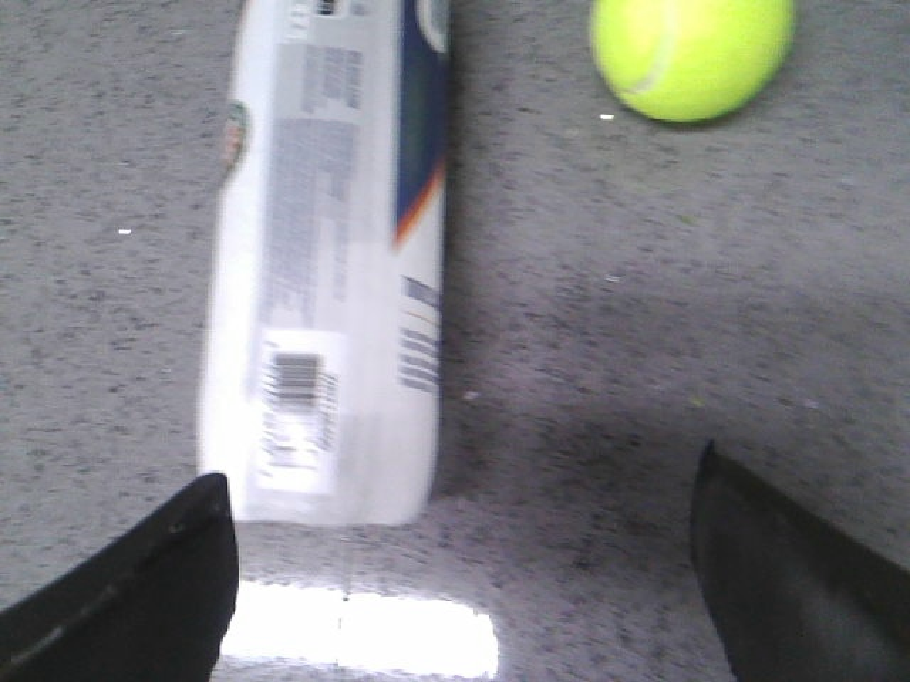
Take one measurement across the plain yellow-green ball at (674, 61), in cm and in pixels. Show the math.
Physical size ≈ 6.5 cm
Opposite edges: (595, 61), (782, 61)
Apparent size = 782 − 595 = 187 px
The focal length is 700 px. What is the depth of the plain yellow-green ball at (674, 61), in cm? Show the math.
Distance from the camera = focal length × physical size / apparent size = 700 × 6.5 / 187 = 24.3 cm
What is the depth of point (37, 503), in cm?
27.0
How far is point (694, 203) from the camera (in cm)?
27.4
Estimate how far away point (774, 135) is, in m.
0.28
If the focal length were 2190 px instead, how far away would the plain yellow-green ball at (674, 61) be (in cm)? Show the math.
Distance from the camera = focal length × physical size / apparent size = 2190 × 6.5 / 187 = 76.1 cm
